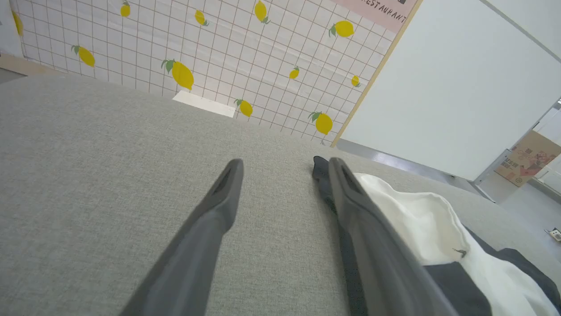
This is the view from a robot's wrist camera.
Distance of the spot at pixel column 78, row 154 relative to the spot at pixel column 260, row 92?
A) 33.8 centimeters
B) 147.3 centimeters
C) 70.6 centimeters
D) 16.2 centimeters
C
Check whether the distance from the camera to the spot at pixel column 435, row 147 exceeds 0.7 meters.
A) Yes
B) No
A
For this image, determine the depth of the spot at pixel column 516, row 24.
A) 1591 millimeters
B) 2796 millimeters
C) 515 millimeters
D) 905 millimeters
D
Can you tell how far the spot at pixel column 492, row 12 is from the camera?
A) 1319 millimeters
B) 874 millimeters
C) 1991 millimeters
B
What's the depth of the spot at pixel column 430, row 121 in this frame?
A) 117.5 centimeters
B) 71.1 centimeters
A
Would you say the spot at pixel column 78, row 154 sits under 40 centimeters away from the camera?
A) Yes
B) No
A
